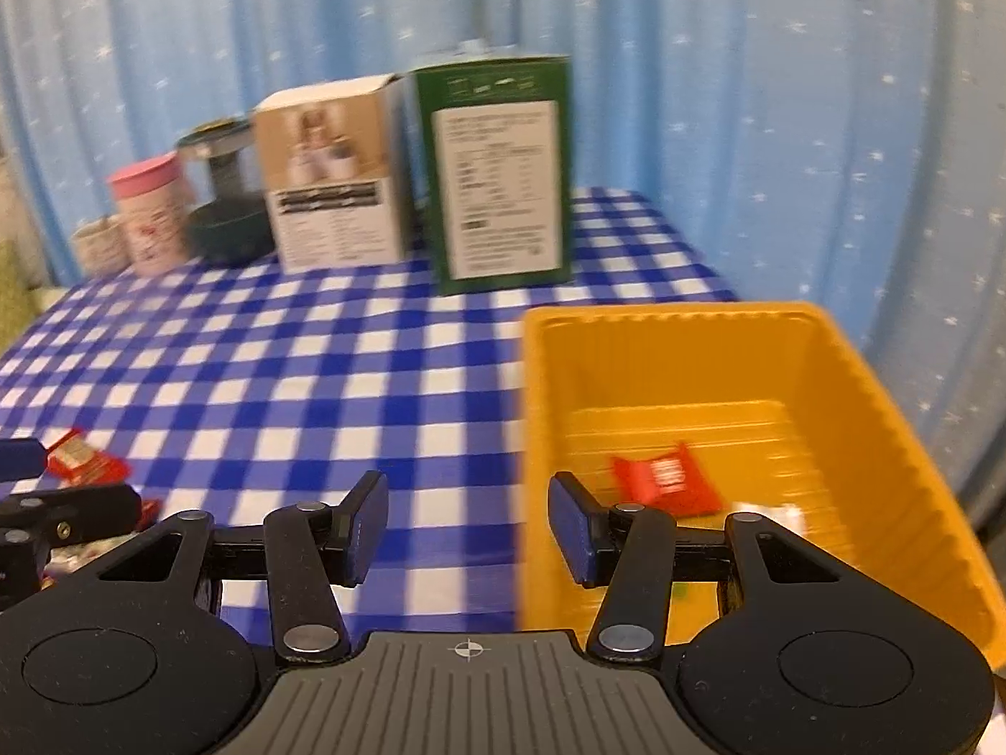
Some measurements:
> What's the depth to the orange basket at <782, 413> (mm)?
321 mm
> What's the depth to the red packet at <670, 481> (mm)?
258 mm
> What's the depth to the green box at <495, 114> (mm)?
389 mm
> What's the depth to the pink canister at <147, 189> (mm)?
545 mm
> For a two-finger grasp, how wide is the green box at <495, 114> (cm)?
12 cm
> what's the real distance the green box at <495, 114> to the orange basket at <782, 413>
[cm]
30 cm
